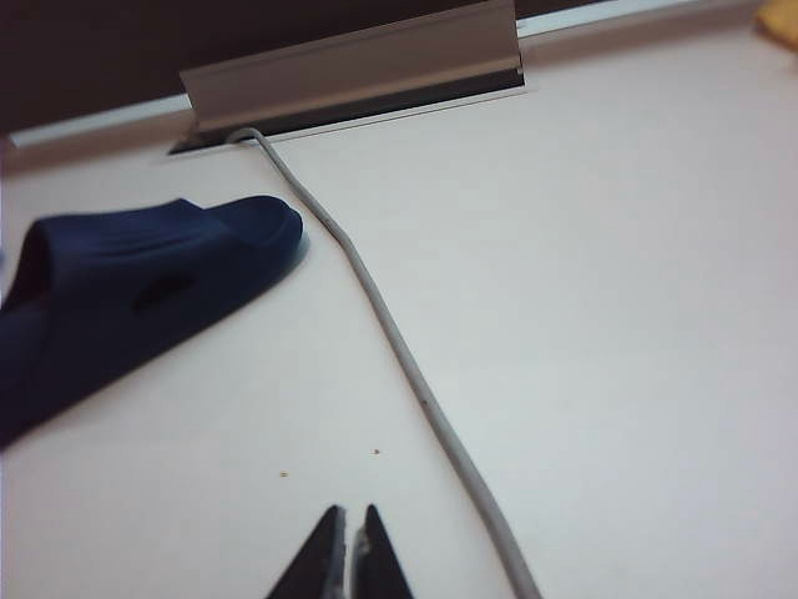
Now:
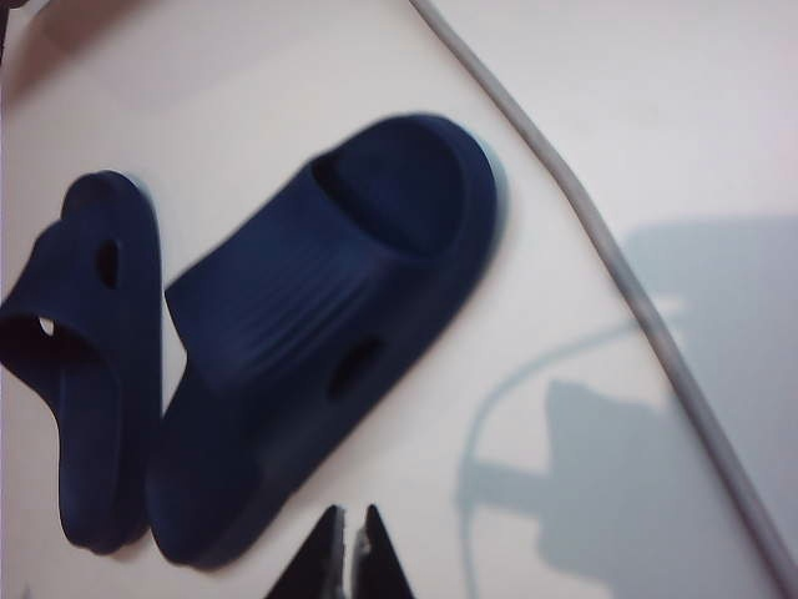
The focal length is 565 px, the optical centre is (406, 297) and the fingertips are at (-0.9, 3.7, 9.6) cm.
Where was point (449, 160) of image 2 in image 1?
[278, 210]
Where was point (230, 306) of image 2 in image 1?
[88, 227]
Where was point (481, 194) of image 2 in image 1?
[292, 225]
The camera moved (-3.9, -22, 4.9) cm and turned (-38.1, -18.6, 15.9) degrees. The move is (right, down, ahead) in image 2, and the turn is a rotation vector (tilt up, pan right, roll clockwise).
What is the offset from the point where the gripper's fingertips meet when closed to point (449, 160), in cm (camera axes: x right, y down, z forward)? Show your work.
Match in image 1: (278, 210)
Lens distortion: small
Without the rotation = (278, 210) rotated by (38.1, 18.6, -15.9) degrees = (363, -255)
Shift in y = -255 - 160 = -415 px
Pixels from centre = -255 - 297 = -552 px
Depth = (focal length * move down - pixels from centre * move ahead) / shift = (565 * (-22) - (-552) * 4.9) / (-415) = (-12430 - (-2704.8)) / (-415) = -9725.2 / (-415) = 23.4 cm
Right of the camera = (x - centre x) * depth / focal length = (449 - 406) * 23.4 / 565 = 1.8 cm
Down from the camera = (y - centre y) * depth / focal length = (160 - 297) * 23.4 / 565 = -5.7 cm
Offset = (right, down, depth) - fingertips = (1.8, -5.7, 23.4) - (-0.9, 3.7, 9.6) = (2.7, -9.4, 13.8) cm
Between the fingers? no
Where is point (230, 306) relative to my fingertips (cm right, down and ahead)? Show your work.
Match in image 1: (88, 227)
Lens distortion: small
Without the rotation = (88, 227) rotated by (38.1, 18.6, -15.9) degrees = (180, -119)
Shift in y = -119 - 306 = -425 px
Pixels from centre = -119 - 297 = -416 px
Depth = (focal length * move down - pixels from centre * move ahead) / shift = (565 * (-22) - (-416) * 4.9) / (-425) = (-12430 - (-2038.4)) / (-425) = -10391.6 / (-425) = 24.5 cm
Right of the camera = (x - centre x) * depth / focal length = (230 - 406) * 24.5 / 565 = -7.6 cm
Down from the camera = (y - centre y) * depth / focal length = (306 - 297) * 24.5 / 565 = 0.4 cm
Offset = (right, down, depth) - fingertips = (-7.6, 0.4, 24.5) - (-0.9, 3.7, 9.6) = (-6.7, -3.3, 14.9) cm
Between the fingers? no
